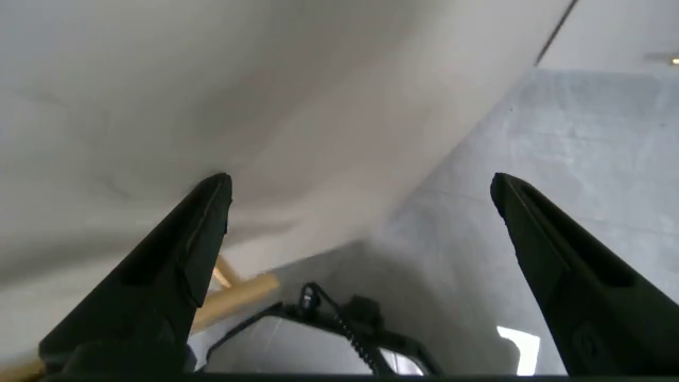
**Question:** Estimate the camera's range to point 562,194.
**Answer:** ~63.9 cm.

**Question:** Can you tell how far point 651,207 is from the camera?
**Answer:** ~59.7 cm.

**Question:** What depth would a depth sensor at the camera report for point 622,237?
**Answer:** ~60.8 cm.

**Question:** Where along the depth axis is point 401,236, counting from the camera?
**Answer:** ~72.1 cm.

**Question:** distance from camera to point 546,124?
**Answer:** ~65.2 cm.

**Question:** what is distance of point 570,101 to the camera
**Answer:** ~64.3 cm.

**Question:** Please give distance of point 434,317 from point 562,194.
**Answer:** ~33.9 cm.

